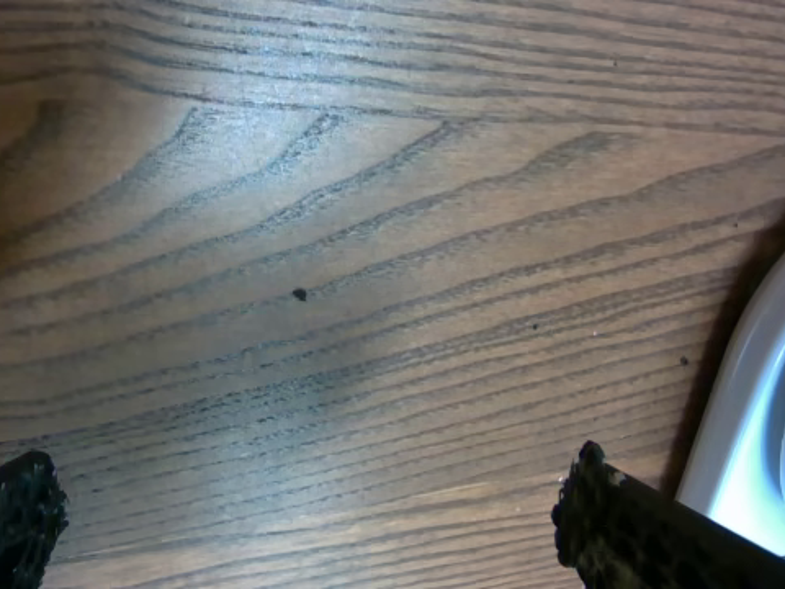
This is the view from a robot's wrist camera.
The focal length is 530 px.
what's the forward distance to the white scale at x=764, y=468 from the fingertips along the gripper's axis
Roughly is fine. approximately 81 mm
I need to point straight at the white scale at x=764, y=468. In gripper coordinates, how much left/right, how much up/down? right 169 mm, then down 75 mm
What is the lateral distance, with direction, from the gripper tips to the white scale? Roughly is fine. right 169 mm
